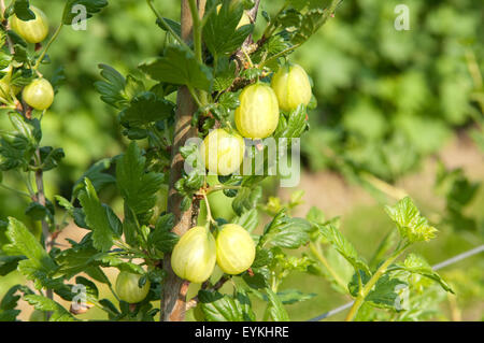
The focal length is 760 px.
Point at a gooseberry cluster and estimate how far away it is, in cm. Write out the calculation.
Pixel: (229, 161)
Endpoints: (193, 282), (285, 65)
Size in pixels = sqrt((285 - 193)^2 + (282 - 65)^2) = 236 px
Actual size: about 10.5 cm
Distance from the camera = focal length * actual size / size in pixels = 760 * 10.5 / 236 = 33.8 cm
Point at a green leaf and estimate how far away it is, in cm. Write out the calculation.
Pixel: (179, 69)
Endpoints: (141, 65), (212, 77)
Size in pixels = sqrt((212 - 141)^2 + (77 - 65)^2) = 72 px
Actual size: about 2.9 cm
Distance from the camera = focal length * actual size / size in pixels = 760 * 2.9 / 72 = 30.6 cm
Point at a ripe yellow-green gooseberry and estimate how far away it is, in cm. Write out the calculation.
Pixel: (195, 255)
Endpoints: (188, 280), (202, 226)
Size in pixels = sqrt((202 - 188)^2 + (280 - 226)^2) = 56 px
Actual size: about 2.4 cm
Distance from the camera = focal length * actual size / size in pixels = 760 * 2.4 / 56 = 32.6 cm
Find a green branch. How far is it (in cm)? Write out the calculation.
Pixel: (372, 283)
Endpoints: (345, 320), (406, 243)
Size in pixels = sqrt((406 - 345)^2 + (320 - 243)^2) = 98 px
Actual size: about 4.9 cm
Distance from the camera = focal length * actual size / size in pixels = 760 * 4.9 / 98 = 38.0 cm
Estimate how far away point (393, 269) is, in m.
0.374
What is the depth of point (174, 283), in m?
0.361
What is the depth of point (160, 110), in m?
0.358
